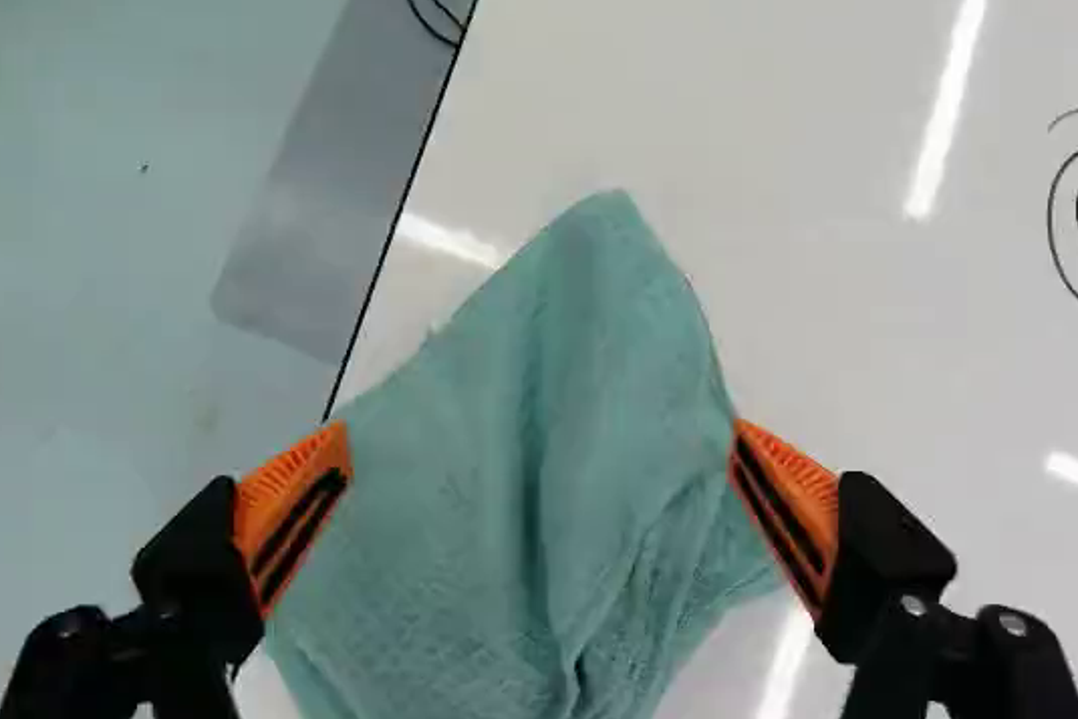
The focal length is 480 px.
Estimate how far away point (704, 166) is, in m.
0.223
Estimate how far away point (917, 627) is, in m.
0.099
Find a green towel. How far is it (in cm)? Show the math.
Location: (541, 538)
Edge pixels: (387, 380), (661, 688)
Apparent size = √((661 − 387)² + (688 − 380)²) = 412 px
Physical size ≈ 16.3 cm
Distance = focal length × physical size ÷ apparent size = 480 × 16.3 ÷ 412 = 19.0 cm
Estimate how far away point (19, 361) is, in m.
1.001
